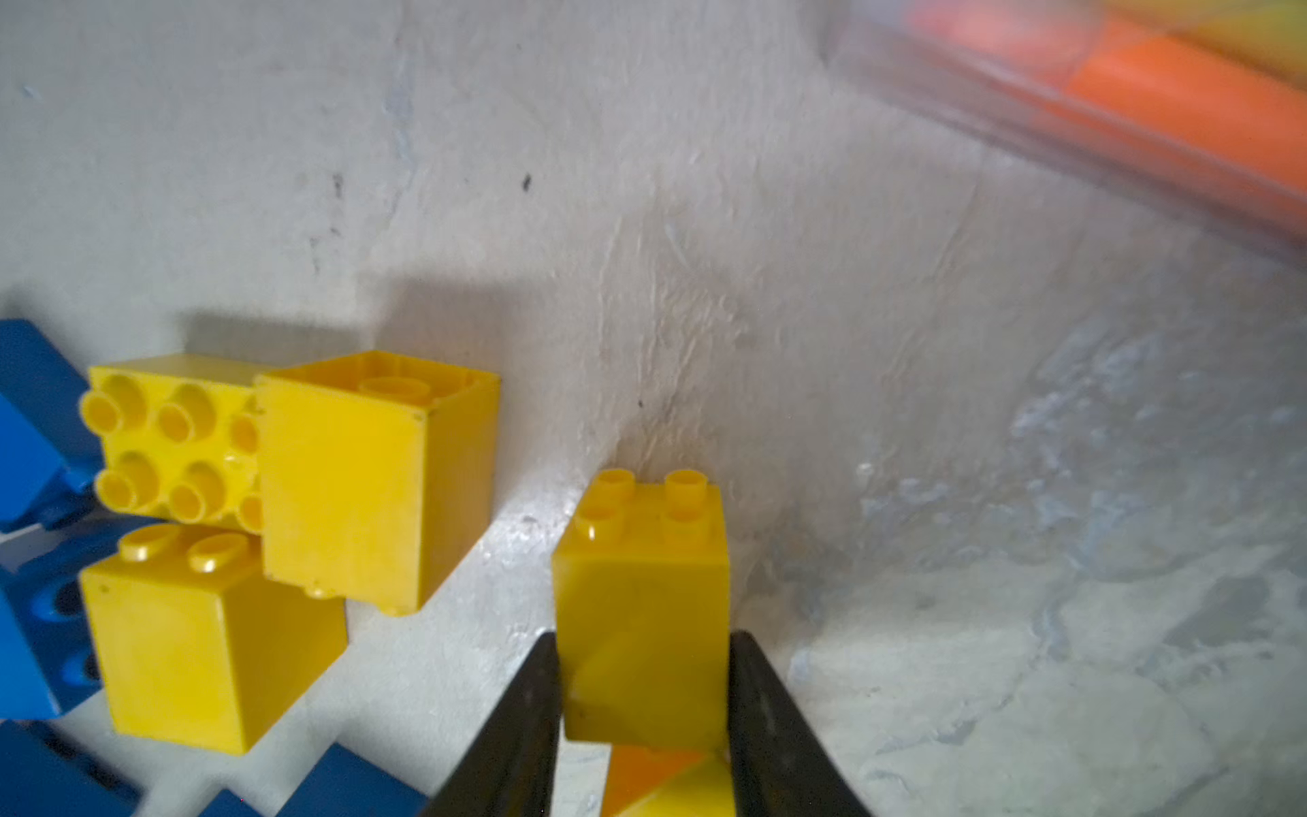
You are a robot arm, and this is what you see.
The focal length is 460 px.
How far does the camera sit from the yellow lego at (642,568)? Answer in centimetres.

8 centimetres

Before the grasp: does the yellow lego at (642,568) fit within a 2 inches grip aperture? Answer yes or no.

Yes

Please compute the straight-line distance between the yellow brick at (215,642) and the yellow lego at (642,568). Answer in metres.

0.09 metres

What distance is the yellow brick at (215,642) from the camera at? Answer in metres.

0.09 metres

